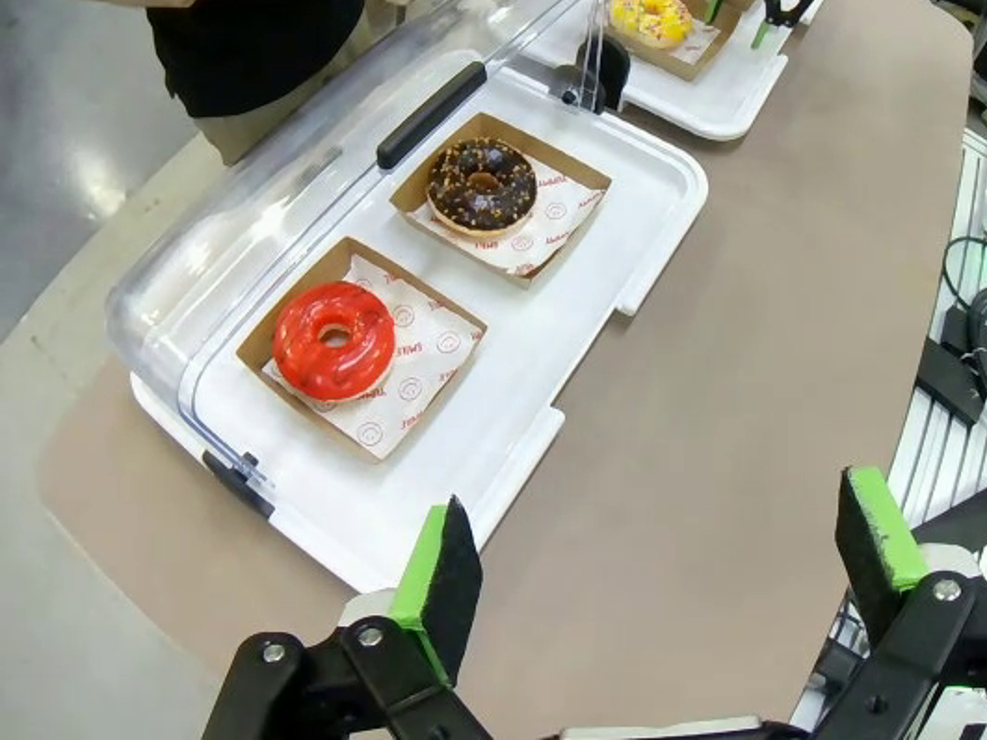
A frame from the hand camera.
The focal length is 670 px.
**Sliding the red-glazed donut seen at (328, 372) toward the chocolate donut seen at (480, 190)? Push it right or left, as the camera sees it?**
right

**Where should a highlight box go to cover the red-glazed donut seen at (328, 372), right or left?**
left

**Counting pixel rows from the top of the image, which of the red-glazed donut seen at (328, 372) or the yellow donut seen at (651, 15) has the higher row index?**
the red-glazed donut

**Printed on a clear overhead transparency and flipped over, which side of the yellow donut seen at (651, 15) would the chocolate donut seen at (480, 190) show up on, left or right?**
right

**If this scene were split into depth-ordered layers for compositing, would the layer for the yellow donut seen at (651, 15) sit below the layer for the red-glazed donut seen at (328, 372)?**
yes

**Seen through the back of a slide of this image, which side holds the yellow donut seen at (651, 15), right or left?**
left

